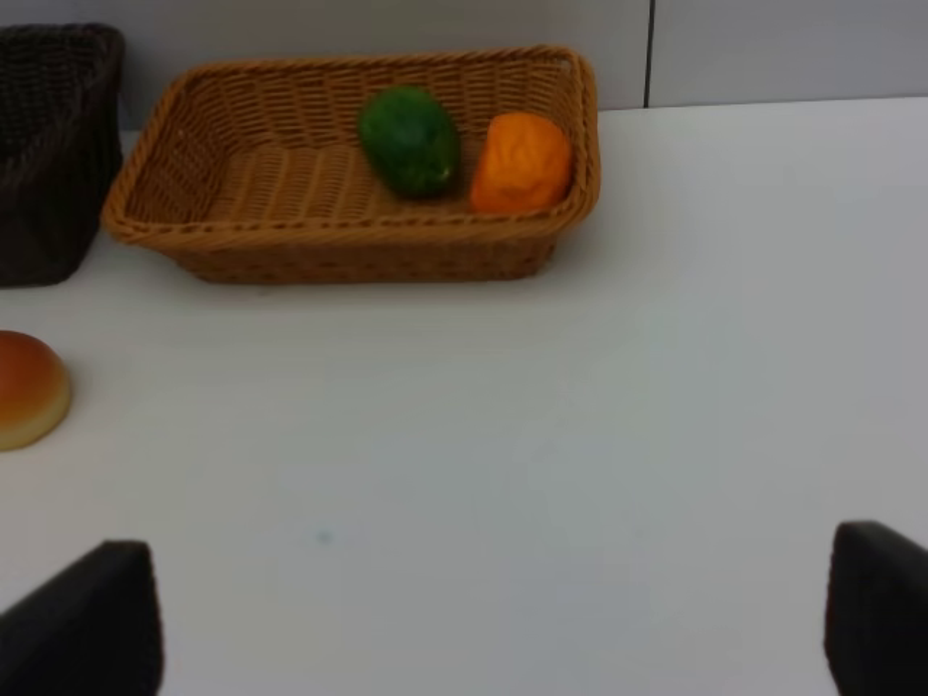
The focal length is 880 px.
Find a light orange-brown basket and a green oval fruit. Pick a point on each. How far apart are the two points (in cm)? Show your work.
Light orange-brown basket: pixel (219, 174), depth ≈ 66.5 cm
Green oval fruit: pixel (409, 141), depth ≈ 59.9 cm
Offset in the image plane ≈ 14.7 cm
Depth offset = 66.5 - 59.9 = 6.6 cm
Straight-line distance = √(offset in the image plane² + depth offset²) = √(14.7² + 6.6²) = 16.1 cm
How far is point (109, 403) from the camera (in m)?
0.528
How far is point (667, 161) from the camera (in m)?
0.650
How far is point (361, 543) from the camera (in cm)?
45.1
